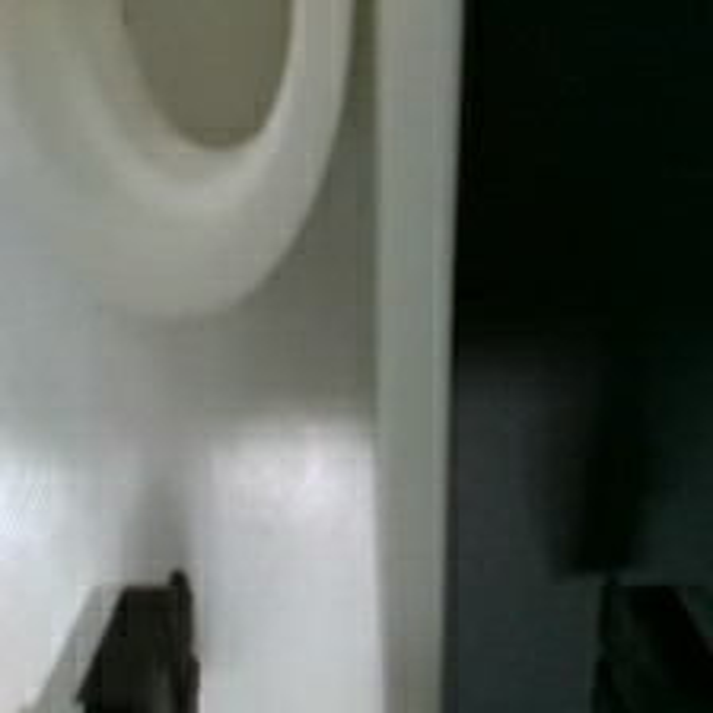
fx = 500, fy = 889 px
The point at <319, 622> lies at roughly 11.2 cm from the camera.
